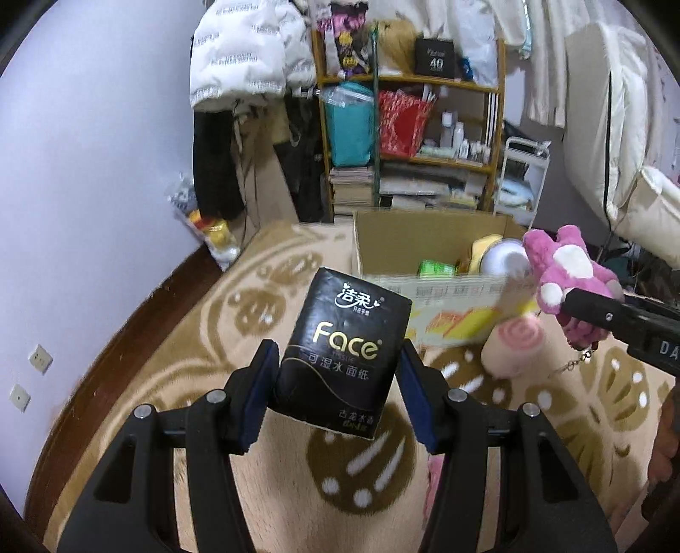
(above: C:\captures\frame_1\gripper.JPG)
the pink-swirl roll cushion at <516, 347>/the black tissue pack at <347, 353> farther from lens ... The pink-swirl roll cushion.
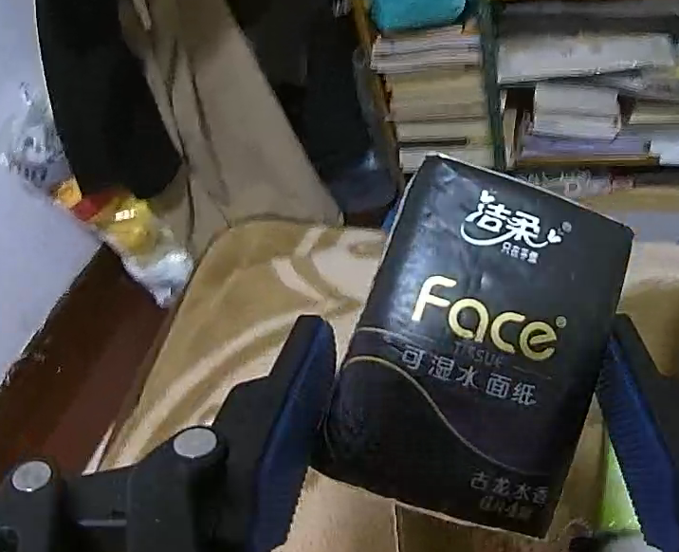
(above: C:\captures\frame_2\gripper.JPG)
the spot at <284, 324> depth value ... 17.8 inches.
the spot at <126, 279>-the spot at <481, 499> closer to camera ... The spot at <481, 499>.
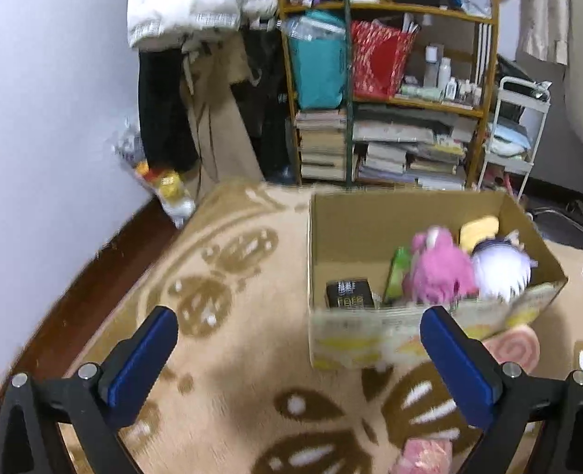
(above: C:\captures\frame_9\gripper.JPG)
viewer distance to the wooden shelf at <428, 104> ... 30.8 inches.
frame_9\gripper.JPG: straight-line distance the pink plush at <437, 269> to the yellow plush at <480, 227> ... 6.8 inches.
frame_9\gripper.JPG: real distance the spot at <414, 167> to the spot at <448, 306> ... 37.1 inches.
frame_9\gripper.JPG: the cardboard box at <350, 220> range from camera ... 12.2 inches.
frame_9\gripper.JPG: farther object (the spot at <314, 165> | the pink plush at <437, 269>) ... The spot at <314, 165>.
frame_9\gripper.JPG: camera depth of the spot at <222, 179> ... 42.9 inches.
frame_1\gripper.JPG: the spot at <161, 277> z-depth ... 39.3 inches.
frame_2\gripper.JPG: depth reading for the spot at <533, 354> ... 3.9 inches.
